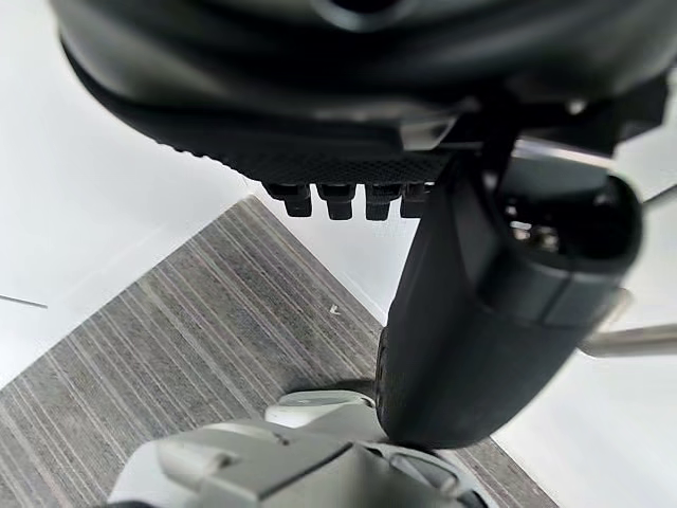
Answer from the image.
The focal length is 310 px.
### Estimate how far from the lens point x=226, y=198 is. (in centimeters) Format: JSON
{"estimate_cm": 62.2}

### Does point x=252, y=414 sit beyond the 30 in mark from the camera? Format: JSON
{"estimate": false}

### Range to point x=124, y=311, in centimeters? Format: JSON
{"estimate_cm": 59.6}

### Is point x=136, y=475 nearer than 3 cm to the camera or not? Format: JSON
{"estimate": false}

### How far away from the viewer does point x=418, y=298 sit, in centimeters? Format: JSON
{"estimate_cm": 6.2}

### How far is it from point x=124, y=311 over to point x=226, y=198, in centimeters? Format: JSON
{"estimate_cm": 28.7}

